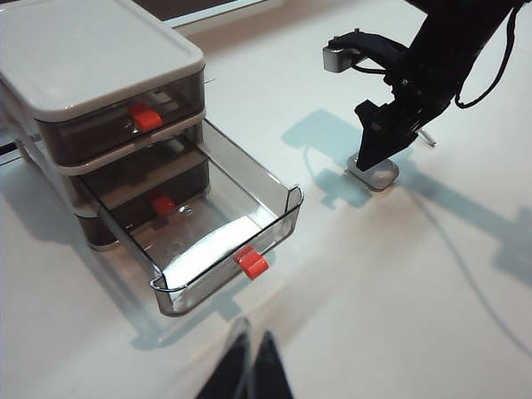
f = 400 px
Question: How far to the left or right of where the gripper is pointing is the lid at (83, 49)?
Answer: left: 0.153 m

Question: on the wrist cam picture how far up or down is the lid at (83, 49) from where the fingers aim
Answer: up: 0.019 m

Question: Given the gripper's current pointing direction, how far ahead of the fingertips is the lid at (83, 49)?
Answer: 0.257 m

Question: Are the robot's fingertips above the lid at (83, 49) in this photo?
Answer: no

